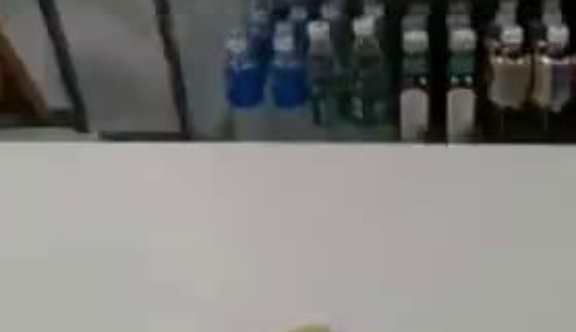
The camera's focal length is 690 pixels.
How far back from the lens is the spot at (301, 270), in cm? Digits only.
28.4
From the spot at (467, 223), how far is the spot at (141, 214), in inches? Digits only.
6.1
